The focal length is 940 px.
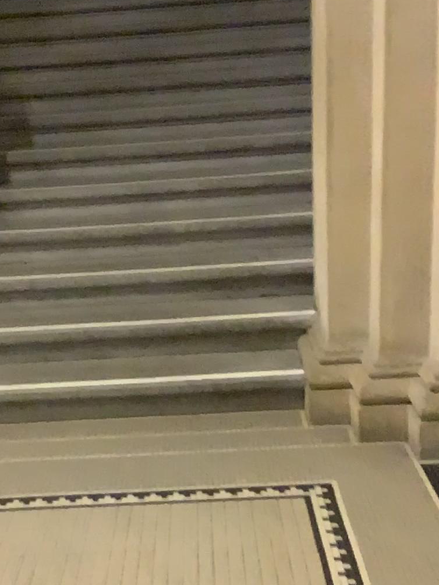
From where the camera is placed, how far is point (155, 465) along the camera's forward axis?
332 centimetres

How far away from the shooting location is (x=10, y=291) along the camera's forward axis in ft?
14.1

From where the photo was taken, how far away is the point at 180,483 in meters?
3.18

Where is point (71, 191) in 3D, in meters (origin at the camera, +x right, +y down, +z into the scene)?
(-0.78, -0.53, 4.95)

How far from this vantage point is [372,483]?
310 cm

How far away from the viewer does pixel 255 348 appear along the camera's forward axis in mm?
3968

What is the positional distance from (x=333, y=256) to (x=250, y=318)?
1.97ft

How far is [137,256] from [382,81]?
1671 mm

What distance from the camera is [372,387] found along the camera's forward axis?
3.44 metres

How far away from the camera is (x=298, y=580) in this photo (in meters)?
2.56

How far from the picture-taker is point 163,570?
104 inches

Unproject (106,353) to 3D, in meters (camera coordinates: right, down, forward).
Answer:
(-0.48, 0.26, 3.98)

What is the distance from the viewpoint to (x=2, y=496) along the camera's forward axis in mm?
3140

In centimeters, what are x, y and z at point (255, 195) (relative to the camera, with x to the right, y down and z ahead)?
(18, -49, 482)
